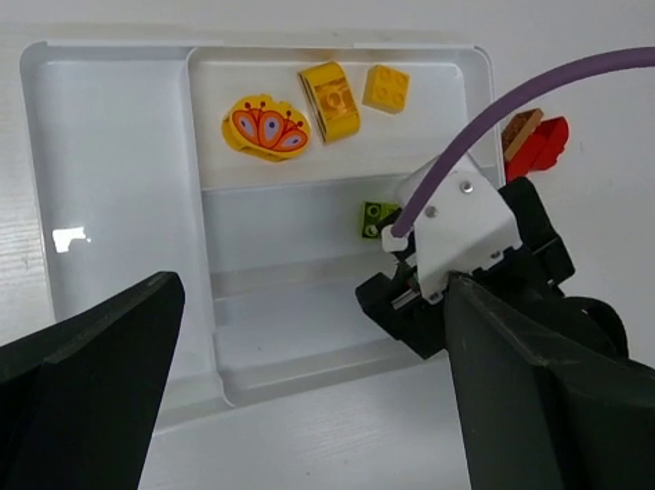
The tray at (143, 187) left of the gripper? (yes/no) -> Yes.
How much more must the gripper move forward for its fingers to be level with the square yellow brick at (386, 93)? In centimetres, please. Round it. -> Around 29 cm.
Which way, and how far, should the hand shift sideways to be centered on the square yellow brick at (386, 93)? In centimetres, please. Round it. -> Right: 5 cm.
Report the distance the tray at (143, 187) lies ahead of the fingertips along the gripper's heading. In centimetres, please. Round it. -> Around 19 cm.
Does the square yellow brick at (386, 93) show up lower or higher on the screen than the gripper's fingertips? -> Higher.
